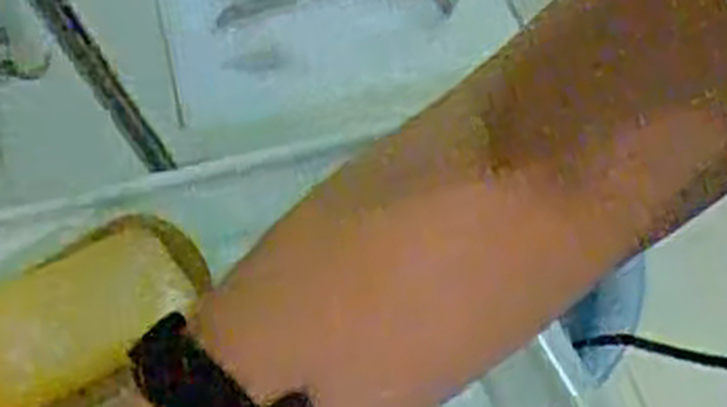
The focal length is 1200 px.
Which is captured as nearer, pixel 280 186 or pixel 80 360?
pixel 80 360

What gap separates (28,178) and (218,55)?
116mm

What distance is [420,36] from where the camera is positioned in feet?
1.832

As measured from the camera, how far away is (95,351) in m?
0.535

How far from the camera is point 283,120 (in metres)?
0.582

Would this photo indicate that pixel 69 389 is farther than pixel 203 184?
No

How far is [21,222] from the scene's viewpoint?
58.8 cm

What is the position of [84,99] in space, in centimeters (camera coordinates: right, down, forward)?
(-13.0, -4.9, 55.7)

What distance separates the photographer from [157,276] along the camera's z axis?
55.1 centimetres

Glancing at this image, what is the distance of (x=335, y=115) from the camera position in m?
0.588

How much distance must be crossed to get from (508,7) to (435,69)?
0.047 m

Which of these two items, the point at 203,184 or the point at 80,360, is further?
the point at 203,184

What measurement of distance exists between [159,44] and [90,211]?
0.352 ft

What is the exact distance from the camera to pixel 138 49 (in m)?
0.528

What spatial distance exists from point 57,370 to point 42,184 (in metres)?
0.098

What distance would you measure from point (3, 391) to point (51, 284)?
0.162 ft

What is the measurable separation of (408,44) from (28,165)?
0.190 meters

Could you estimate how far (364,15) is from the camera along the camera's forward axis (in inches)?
21.17

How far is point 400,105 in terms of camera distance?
59.3 cm

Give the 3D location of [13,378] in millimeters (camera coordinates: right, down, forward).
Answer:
(-150, 75, 525)

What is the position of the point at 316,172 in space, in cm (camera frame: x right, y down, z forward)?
(-2.4, -1.6, 60.6)
